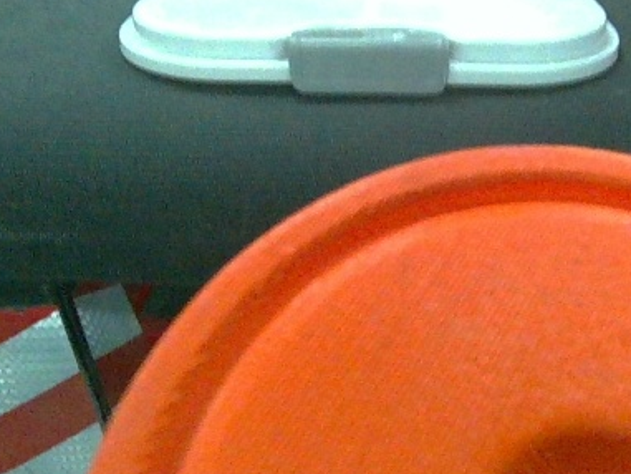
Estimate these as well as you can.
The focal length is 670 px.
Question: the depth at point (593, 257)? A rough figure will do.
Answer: 7 cm

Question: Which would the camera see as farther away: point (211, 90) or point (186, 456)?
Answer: point (211, 90)

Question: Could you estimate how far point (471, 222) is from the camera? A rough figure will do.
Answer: 7 cm

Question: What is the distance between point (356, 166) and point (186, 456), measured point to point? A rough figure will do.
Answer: 20 cm

